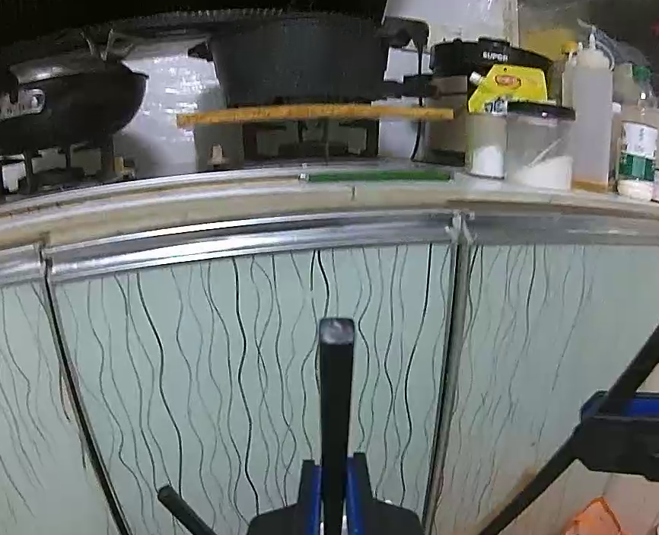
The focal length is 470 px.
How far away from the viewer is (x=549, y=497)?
68.8cm

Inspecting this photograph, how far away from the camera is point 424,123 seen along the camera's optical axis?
0.962 metres

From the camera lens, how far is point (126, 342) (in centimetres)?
46.2

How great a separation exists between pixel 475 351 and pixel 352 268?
19.2 centimetres

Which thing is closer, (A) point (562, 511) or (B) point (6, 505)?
(B) point (6, 505)

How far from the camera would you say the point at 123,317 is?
0.455 meters

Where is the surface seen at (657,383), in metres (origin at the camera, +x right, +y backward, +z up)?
(0.583, -0.665, -0.174)

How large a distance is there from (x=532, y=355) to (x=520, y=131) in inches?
12.24

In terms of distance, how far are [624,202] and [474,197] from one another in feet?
0.853

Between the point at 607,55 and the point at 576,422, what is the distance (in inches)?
23.42

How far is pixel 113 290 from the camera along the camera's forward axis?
44.5cm

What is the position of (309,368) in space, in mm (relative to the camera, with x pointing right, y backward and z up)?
(-23, -522, -114)

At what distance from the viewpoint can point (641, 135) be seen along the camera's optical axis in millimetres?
600

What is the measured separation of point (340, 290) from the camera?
19.89 inches

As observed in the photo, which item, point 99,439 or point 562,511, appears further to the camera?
point 562,511

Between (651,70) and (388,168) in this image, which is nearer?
(388,168)

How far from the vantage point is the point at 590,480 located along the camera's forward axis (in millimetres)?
718

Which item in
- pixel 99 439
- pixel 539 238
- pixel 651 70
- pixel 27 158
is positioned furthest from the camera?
pixel 651 70

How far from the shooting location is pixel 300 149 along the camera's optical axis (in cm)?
77.9

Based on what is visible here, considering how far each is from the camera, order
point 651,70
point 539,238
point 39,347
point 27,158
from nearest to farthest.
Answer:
point 39,347 → point 539,238 → point 27,158 → point 651,70

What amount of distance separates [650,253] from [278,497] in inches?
25.93

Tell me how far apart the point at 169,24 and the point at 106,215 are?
0.632 metres

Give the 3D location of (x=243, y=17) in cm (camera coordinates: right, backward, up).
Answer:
(-17.5, -87.8, 53.5)
